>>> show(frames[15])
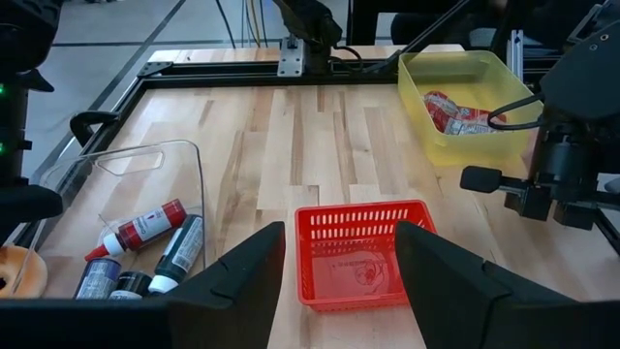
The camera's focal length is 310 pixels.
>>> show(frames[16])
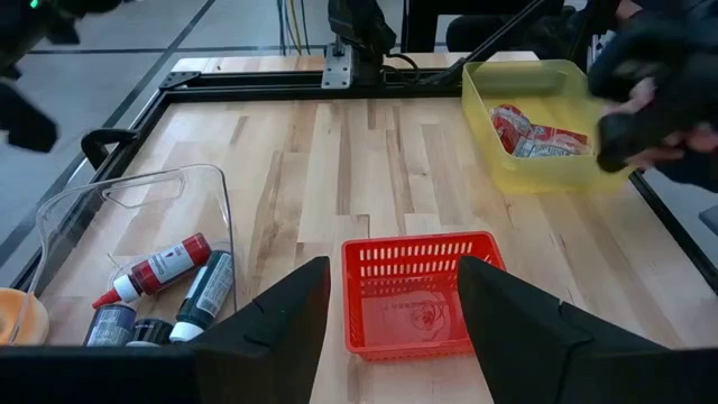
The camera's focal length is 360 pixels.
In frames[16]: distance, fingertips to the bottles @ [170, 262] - 342 mm
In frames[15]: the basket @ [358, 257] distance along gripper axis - 227 mm
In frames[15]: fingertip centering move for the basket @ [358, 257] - 45 mm to the right, 165 mm down
